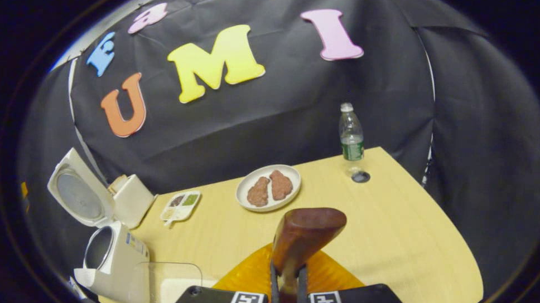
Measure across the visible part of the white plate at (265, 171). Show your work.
Actual size ≈ 20.3 cm
Edges: (236, 199), (300, 178)
Size in the image = √((300 − 236)² + (199 − 178)²) = 67 px
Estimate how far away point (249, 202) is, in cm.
50.0
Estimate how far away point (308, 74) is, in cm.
56.1
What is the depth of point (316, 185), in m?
0.50
